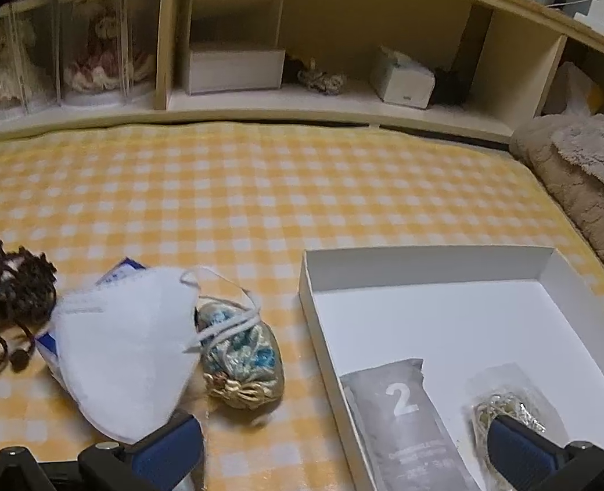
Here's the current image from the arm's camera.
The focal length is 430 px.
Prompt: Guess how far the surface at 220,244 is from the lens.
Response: Estimated at 45.7 cm.

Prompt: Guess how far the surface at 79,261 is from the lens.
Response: Estimated at 40.7 cm.

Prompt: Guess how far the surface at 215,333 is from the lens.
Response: Estimated at 31.0 cm.

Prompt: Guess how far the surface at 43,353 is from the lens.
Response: Estimated at 28.6 cm.

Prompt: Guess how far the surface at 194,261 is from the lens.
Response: Estimated at 43.2 cm.

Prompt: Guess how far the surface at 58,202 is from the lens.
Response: Estimated at 47.3 cm.

